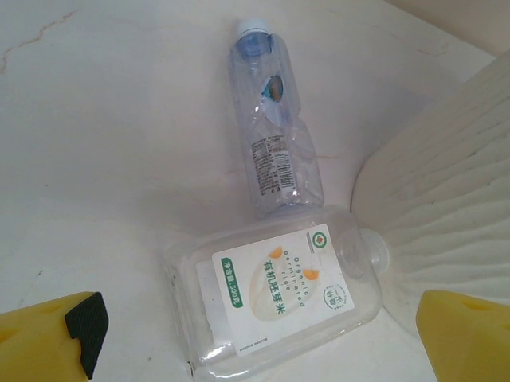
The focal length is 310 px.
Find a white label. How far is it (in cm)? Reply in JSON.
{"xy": [282, 282], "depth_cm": 19.7}
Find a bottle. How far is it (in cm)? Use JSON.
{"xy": [279, 151], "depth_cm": 23.0}
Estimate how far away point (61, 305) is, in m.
0.08
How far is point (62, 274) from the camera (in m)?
0.20
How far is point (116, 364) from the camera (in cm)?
19.6
